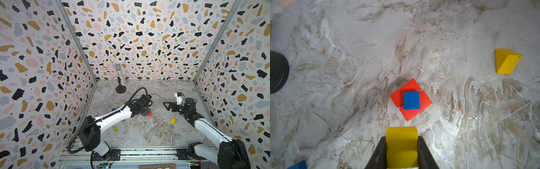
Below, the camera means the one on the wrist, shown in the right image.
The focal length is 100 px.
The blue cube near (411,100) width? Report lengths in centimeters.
2.9 cm
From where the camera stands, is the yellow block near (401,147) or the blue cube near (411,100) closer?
The yellow block
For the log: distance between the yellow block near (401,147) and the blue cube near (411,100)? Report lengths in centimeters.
9.4 cm
